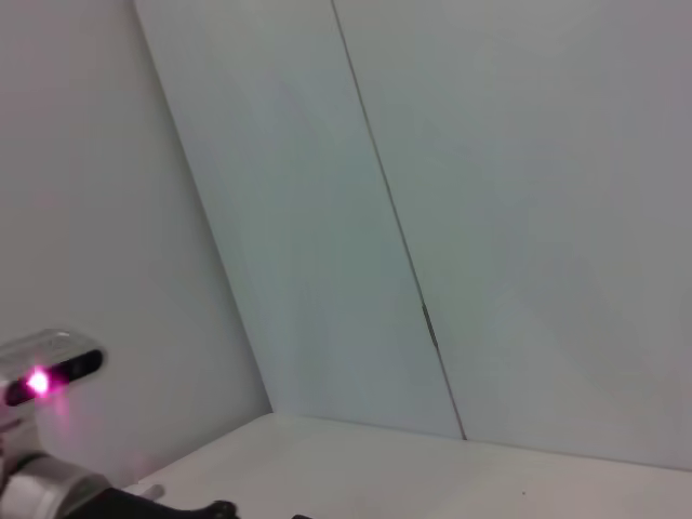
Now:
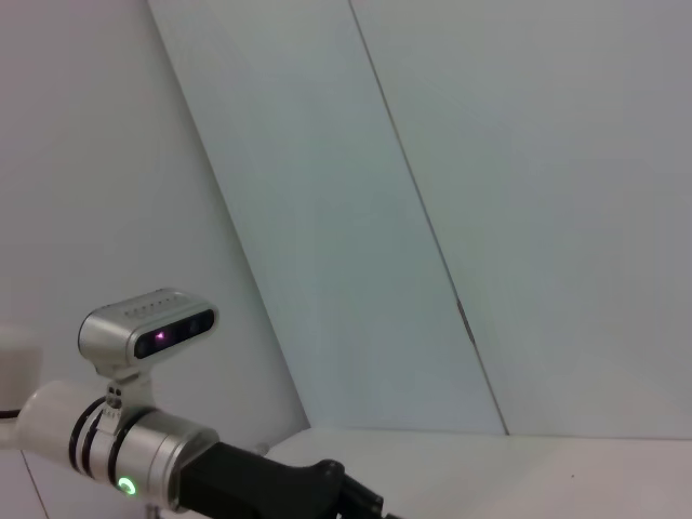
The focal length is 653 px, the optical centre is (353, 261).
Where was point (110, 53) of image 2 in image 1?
[79, 17]
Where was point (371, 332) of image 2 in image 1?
[336, 326]
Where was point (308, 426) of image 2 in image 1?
[270, 411]
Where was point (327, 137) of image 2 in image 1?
[299, 126]
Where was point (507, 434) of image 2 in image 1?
[464, 438]
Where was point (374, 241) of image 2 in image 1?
[343, 236]
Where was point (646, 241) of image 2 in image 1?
[611, 266]
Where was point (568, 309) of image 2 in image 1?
[530, 325]
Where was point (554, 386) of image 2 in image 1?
[512, 398]
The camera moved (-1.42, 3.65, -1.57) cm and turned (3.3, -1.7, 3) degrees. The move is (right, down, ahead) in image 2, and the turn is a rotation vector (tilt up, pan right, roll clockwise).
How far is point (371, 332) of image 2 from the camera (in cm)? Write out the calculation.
Same point in image 1: (336, 326)
Lens distortion: small
With the camera's turn undone = (336, 326) rotated by (-3.3, 1.7, -3) degrees = (360, 365)
Shift in y = 365 - 332 = 33 px
Pixels from centre = 365 - 261 = 104 px
Depth = (focal length * move down - pixels from centre * move ahead) / shift = (653 * 3.65 - 104 * (-1.57)) / 33 = (2383.45 - (-163.28)) / 33 = 2546.73 / 33 = 77.2 cm
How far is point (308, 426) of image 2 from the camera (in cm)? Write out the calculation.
Same point in image 1: (270, 411)
Lens distortion: small
With the camera's turn undone = (270, 411) rotated by (-3.3, 1.7, -3) degrees = (298, 454)
Shift in y = 454 - 426 = 28 px
Pixels from centre = 454 - 261 = 193 px
Depth = (focal length * move down - pixels from centre * move ahead) / shift = (653 * 3.65 - 193 * (-1.57)) / 28 = (2383.45 - (-303.01)) / 28 = 2686.46 / 28 = 95.9 cm
